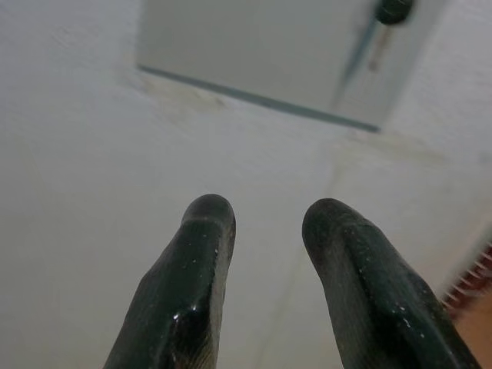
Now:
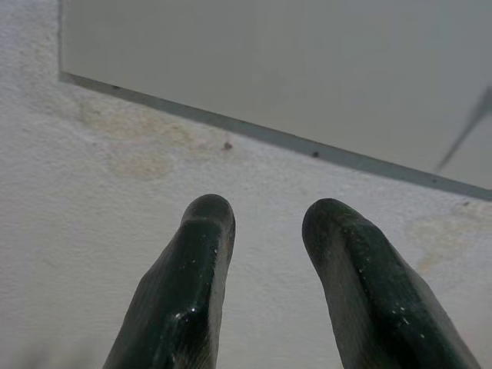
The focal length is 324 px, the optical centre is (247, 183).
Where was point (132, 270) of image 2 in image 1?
[134, 188]
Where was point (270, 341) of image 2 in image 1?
hidden
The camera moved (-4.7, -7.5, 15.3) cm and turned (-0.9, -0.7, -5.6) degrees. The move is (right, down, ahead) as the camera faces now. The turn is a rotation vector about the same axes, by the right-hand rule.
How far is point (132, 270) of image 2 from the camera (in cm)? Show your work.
In image 1: (134, 188)
Lens distortion: small
Corrected for the turn = (134, 188) rotated by (0.9, 0.7, 5.6) degrees = (139, 172)
Shift in y = 172 - 270 = -98 px
Pixels from centre = 172 - 183 = -11 px
Depth = (focal length × move down - pixels from centre × move ahead) / shift = (324 × (-7.5) - (-11) × 15.3) / (-98) = (-2430 - (-168.3)) / (-98) = -2261.7 / (-98) = 23.1 cm
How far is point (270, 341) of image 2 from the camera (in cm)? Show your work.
In image 1: hidden, so can't triangulate
Depth by eye ≈ 28.6 cm
